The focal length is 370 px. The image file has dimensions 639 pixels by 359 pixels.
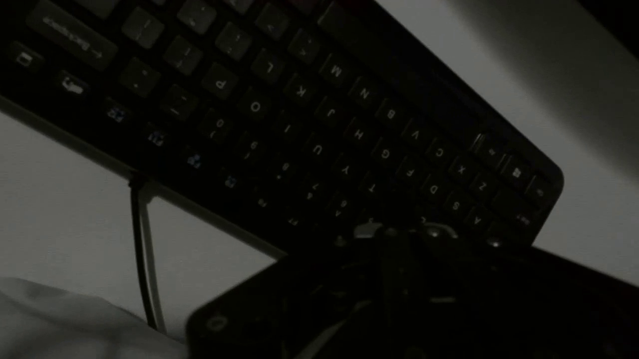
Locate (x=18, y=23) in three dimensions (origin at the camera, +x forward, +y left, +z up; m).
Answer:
(0.147, 0.121, 0.063)

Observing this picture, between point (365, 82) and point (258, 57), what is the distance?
0.056m

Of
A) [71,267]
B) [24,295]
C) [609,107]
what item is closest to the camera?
[24,295]

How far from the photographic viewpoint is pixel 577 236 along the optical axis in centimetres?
27.1

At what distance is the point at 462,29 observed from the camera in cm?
21.7

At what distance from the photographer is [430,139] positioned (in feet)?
0.683

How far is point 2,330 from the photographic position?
0.158 metres

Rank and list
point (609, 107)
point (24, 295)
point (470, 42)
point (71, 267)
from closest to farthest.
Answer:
point (24, 295) → point (71, 267) → point (470, 42) → point (609, 107)

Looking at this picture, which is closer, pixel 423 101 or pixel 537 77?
pixel 423 101

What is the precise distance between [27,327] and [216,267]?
0.085m

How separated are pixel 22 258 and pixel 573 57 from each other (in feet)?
1.111

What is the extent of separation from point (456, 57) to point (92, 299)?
0.761 ft

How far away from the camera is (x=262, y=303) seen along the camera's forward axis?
0.092 metres

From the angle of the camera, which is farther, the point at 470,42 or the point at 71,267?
the point at 470,42

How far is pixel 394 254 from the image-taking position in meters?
0.107

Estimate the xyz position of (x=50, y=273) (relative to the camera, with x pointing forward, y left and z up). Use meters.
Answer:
(0.184, 0.137, -0.047)

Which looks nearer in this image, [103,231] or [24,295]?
[24,295]

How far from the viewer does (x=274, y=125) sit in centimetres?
18.2

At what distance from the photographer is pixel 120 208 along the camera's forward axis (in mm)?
187

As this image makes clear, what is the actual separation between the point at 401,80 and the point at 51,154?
0.583 feet

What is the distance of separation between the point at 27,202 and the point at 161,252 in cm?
6.6

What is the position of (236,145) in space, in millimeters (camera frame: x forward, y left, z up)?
(178, 42, 17)

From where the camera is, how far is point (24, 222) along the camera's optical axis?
0.580ft
